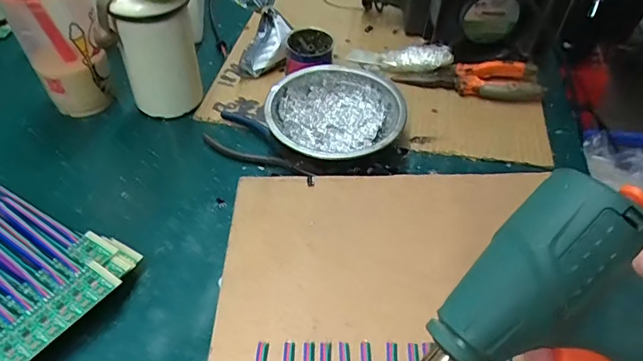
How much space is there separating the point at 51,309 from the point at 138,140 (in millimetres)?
200

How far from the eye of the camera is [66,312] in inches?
12.39

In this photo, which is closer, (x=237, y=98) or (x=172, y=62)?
(x=172, y=62)

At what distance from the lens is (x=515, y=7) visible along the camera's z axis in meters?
0.509

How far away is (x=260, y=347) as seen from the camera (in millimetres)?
290

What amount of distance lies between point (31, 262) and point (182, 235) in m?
0.106

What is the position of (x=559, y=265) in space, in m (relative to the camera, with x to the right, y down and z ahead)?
(0.087, 0.031, 0.176)

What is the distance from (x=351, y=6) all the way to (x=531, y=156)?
303 millimetres

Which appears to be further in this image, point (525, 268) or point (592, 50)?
point (592, 50)

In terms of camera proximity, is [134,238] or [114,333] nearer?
[114,333]

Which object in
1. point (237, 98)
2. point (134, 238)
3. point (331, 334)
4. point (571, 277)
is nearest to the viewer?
point (571, 277)

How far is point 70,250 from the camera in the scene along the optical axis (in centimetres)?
35.2

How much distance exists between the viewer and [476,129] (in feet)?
1.599

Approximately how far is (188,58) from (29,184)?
0.592 feet

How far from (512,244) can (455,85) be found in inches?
14.81

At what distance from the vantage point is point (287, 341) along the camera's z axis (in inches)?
11.58

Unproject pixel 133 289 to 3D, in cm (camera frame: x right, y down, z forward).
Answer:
(-13.9, 8.0, 35.8)

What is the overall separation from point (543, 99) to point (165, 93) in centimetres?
39.1

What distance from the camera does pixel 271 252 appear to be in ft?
1.123

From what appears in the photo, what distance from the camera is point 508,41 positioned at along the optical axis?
565 mm

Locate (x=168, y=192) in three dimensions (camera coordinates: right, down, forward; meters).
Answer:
(-0.136, 0.010, 0.428)

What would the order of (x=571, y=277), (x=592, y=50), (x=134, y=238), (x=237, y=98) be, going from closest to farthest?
(x=571, y=277)
(x=134, y=238)
(x=237, y=98)
(x=592, y=50)

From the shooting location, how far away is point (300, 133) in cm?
46.2
